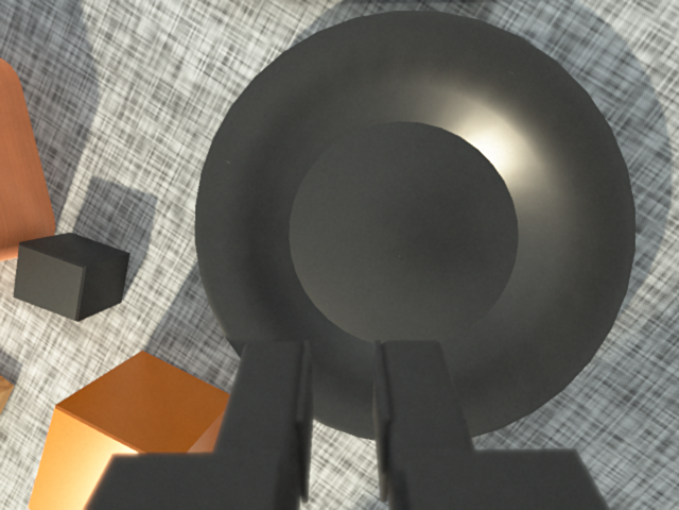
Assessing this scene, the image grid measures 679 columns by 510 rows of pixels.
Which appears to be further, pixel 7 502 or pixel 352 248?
pixel 7 502

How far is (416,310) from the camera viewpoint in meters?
0.20

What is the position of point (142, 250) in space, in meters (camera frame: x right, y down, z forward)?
(-0.093, -0.002, 0.230)

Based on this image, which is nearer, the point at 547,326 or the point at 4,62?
the point at 547,326

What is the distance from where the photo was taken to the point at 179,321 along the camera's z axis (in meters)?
0.23

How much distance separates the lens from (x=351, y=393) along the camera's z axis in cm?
20.6

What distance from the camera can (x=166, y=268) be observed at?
229 millimetres

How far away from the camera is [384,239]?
0.658ft

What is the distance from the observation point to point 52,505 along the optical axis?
0.641 ft

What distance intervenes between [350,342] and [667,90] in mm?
152

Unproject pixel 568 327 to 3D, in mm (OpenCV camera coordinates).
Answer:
(85, 27, 181)

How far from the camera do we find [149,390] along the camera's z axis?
0.21 metres

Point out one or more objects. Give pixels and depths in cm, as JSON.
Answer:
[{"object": "plate", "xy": [418, 214], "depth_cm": 19.6}, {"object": "block", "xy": [121, 423], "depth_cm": 19.0}]

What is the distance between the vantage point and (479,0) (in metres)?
0.18

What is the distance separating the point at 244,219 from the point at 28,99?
12.3 cm

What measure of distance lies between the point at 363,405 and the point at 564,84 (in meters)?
0.14

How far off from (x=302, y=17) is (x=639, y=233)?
155 millimetres

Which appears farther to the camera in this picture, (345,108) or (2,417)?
(2,417)
